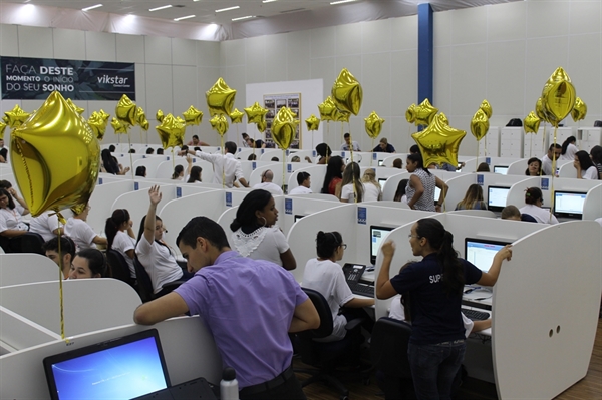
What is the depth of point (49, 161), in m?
1.877
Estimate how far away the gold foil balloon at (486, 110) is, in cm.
1043.0
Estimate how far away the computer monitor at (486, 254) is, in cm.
415.6
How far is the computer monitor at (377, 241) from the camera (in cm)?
476.2
